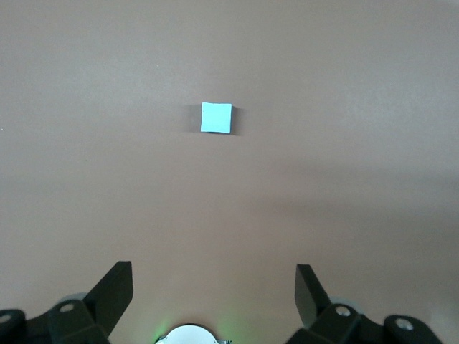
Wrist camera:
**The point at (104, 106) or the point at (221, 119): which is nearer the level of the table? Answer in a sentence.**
It's the point at (104, 106).

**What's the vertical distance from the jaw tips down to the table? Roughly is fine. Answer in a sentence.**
I'd estimate 0.48 m.

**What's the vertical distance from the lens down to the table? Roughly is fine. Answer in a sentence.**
The camera is at 0.63 m.

